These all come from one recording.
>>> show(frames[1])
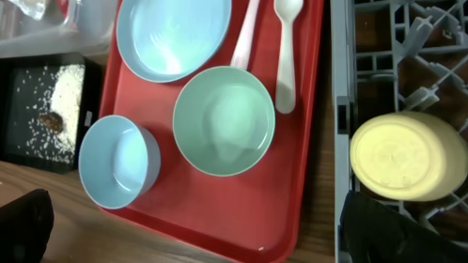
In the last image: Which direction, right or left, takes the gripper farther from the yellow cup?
left
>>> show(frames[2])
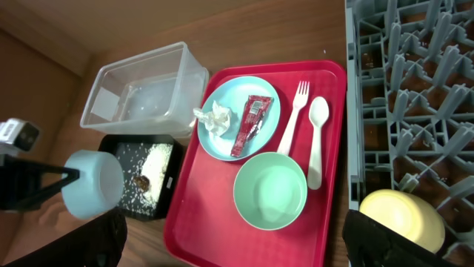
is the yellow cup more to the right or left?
right
